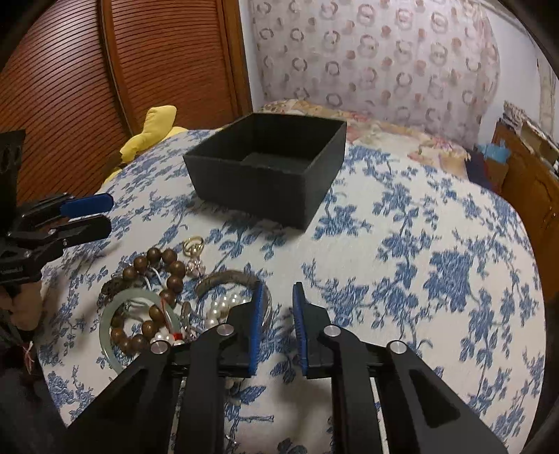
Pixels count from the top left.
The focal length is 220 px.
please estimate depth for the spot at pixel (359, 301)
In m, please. 0.134
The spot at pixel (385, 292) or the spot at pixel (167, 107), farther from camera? spot at pixel (167, 107)
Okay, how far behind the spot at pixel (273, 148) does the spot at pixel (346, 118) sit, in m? 0.861
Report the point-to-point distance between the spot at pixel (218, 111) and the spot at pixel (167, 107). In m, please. 0.628
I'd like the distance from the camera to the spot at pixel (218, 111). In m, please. 1.115
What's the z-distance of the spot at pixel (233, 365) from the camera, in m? 0.061
